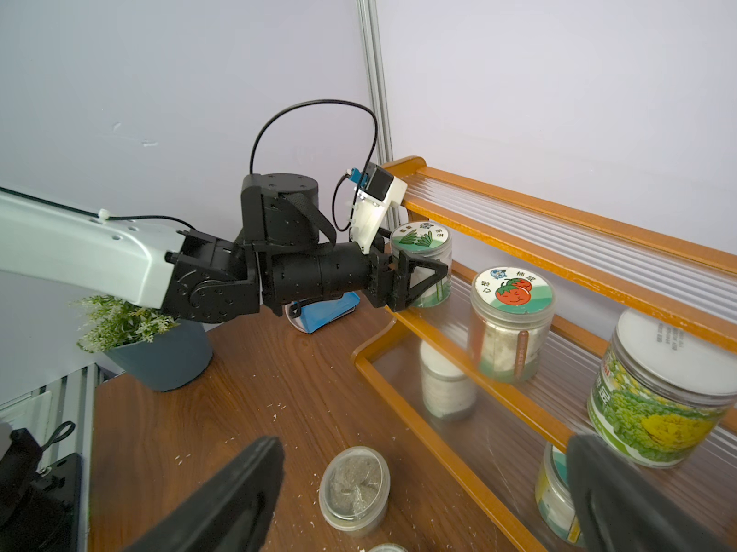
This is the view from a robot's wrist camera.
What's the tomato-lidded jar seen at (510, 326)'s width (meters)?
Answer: about 0.077 meters
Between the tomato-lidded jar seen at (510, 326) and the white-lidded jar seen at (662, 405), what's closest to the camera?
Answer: the white-lidded jar
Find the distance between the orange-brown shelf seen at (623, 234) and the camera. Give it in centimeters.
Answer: about 27.9 centimeters
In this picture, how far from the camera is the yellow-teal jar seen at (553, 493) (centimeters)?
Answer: about 31.2 centimeters
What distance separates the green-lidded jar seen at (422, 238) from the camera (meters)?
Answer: about 0.416 meters
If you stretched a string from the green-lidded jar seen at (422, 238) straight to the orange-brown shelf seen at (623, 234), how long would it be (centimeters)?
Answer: about 22.2 centimeters
